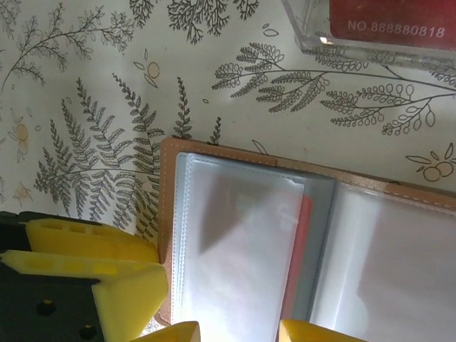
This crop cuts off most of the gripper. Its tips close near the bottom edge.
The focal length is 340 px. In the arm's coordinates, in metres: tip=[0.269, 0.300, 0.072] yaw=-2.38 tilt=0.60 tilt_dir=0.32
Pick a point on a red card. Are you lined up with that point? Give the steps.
Red card: pixel (298, 244)
Spot straight below the gripper: (300, 279)
Gap right in the image ~ -0.001 m
Gap up in the image ~ 0.015 m
Image right, in the arm's axes = (cos(yaw), sin(yaw)) = (cos(-2.38), sin(-2.38)) = (-0.724, -0.690)
Image up, in the arm's axes = (-sin(yaw), cos(yaw)) = (0.690, -0.724)
Move = gap right * image right + gap up * image up = -0.001 * (-0.724, -0.690) + 0.015 * (0.690, -0.724) = (0.011, -0.010) m
Goal = tip + move = (0.269, 0.300) + (0.011, -0.010) = (0.280, 0.290) m
Distance to move = sqrt(0.011**2 + (-0.010)**2) = 0.015 m
Lined up (within 0.02 m)? 0.015 < 0.02, so yes
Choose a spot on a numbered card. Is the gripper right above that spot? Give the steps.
Numbered card: pixel (408, 19)
Spot straight below the gripper: (300, 279)
Gap right in the image ~ 0.033 m
Gap up in the image ~ 0.086 m
Image right, in the arm's axes = (cos(yaw), sin(yaw)) = (cos(-2.38), sin(-2.38)) = (-0.724, -0.690)
Image up, in the arm's axes = (-sin(yaw), cos(yaw)) = (0.690, -0.724)
Move = gap right * image right + gap up * image up = 0.033 * (-0.724, -0.690) + 0.086 * (0.690, -0.724) = (0.035, -0.085) m
Goal = tip + move = (0.269, 0.300) + (0.035, -0.085) = (0.304, 0.215) m
Distance to move = sqrt(0.035**2 + (-0.085)**2) = 0.092 m
Lined up (within 0.02 m)? 0.092 >= 0.02, so no
